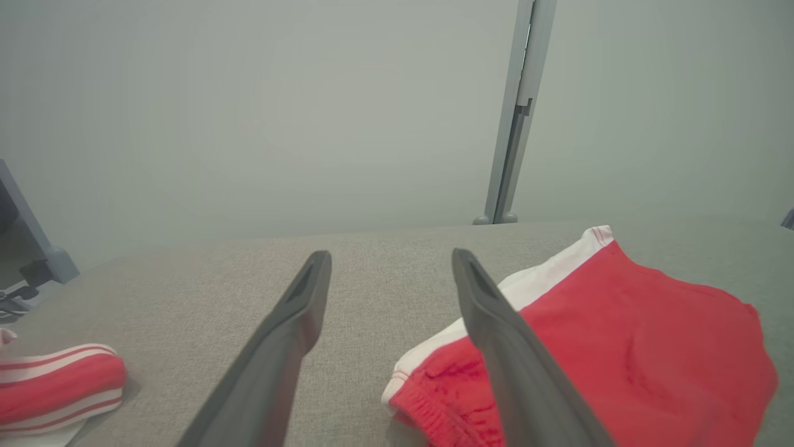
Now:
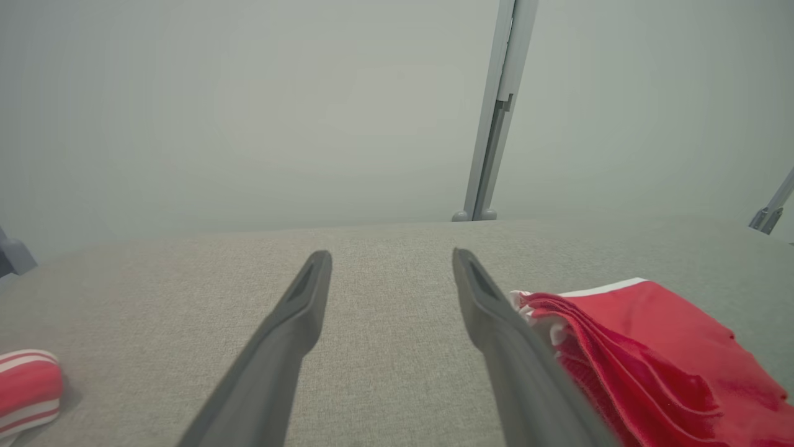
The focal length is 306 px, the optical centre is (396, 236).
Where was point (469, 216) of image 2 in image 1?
[490, 220]
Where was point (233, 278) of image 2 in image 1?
[271, 279]
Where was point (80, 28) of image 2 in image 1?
[122, 49]
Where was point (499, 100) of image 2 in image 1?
[518, 105]
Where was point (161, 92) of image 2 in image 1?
[196, 108]
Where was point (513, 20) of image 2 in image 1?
[531, 26]
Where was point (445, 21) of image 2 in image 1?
[464, 31]
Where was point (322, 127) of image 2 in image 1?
[346, 136]
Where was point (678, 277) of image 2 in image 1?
[707, 275]
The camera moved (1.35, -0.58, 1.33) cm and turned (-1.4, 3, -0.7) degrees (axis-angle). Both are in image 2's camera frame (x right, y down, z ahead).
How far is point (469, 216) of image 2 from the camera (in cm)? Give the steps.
Match in image 1: (490, 220)
Lens distortion: small
Without the rotation = (490, 220) rotated by (1.4, -3, 0.7) degrees = (473, 214)
Disparity in x = 473 - 469 = 4 px, too small to triangulate
Estimated depth ≈ 75.8 cm
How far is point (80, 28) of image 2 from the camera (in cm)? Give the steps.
Match in image 1: (122, 49)
Lens distortion: too large to triangulate
Estimated depth ≈ 43.1 cm
